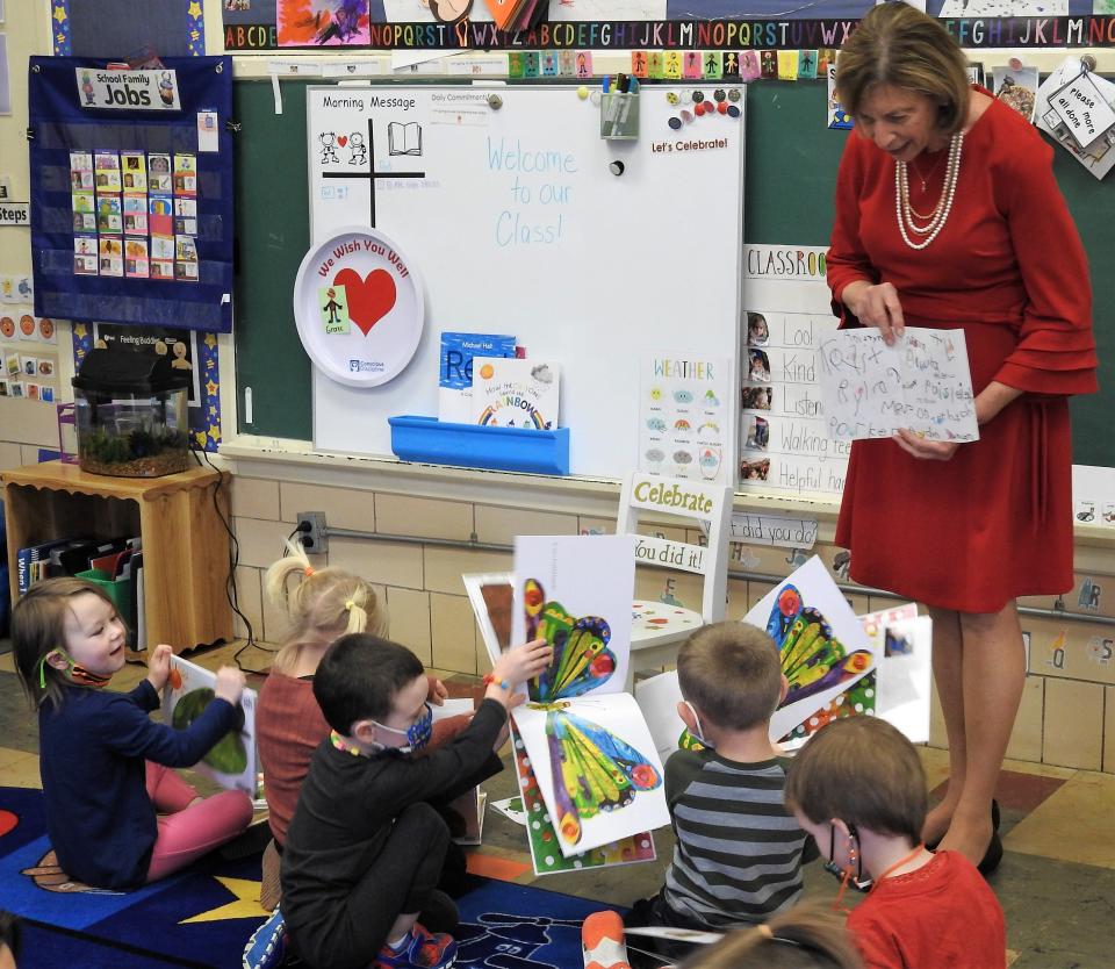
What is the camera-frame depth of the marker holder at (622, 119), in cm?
395.7
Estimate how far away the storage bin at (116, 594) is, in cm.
472.3
